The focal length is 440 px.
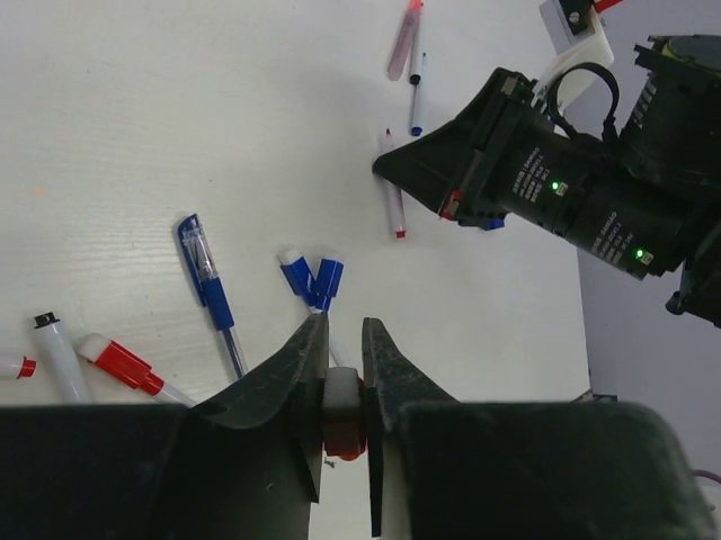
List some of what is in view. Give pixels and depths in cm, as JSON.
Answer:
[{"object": "blue pen", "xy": [206, 275], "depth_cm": 24.1}, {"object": "red-capped pen", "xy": [117, 362], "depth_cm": 20.2}, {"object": "black-capped pen", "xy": [51, 339], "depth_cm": 18.7}]

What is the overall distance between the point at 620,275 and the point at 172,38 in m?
0.705

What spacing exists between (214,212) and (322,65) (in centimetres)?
14.9

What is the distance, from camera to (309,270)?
0.945 ft

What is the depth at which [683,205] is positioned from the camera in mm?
228

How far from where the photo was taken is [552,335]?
588 millimetres

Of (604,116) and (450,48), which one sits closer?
(450,48)

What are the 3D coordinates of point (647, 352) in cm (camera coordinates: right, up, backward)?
(44.5, -12.0, -68.4)

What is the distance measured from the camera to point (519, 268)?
0.533m

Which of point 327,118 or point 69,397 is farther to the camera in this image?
point 327,118

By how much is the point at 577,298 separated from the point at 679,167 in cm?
49.5

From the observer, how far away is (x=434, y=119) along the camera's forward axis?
42.3 centimetres

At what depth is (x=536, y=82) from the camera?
0.273 m

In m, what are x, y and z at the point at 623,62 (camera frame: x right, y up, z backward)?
(0.407, 0.335, -0.682)

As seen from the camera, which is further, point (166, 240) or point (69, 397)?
point (166, 240)

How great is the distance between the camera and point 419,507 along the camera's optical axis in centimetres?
3.1

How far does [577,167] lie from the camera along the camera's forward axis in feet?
0.827

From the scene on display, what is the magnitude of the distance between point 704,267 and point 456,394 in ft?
0.805
